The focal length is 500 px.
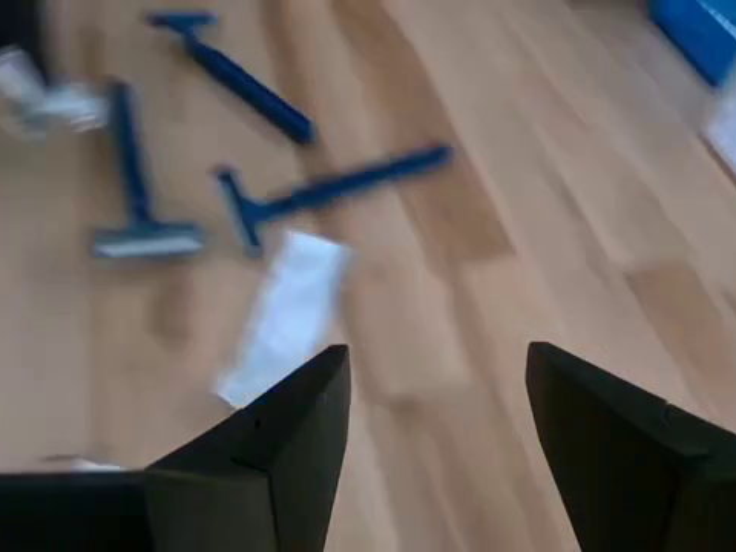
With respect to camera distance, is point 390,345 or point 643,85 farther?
point 643,85

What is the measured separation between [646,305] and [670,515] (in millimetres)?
183

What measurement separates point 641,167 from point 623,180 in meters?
0.017

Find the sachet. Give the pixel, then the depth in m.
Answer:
(45, 105), 0.210 m

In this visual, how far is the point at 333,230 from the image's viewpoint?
0.229 m

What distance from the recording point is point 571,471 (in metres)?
0.083

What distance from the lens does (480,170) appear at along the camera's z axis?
0.834 ft

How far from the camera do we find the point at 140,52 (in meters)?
0.285

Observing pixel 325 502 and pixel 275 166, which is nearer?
pixel 325 502

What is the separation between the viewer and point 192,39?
0.283 m

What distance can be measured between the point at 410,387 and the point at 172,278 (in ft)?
0.356

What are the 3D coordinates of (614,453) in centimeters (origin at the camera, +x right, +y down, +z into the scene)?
(3.6, 2.6, 7.0)

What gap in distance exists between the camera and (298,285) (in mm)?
212

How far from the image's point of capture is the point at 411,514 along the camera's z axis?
170 millimetres

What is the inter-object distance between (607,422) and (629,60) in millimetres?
320

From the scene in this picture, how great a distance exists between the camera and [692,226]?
0.243 metres

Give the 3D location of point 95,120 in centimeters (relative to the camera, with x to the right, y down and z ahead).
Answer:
(-13.6, -7.8, 25.6)

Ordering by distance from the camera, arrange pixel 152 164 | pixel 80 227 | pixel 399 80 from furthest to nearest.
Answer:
1. pixel 399 80
2. pixel 152 164
3. pixel 80 227
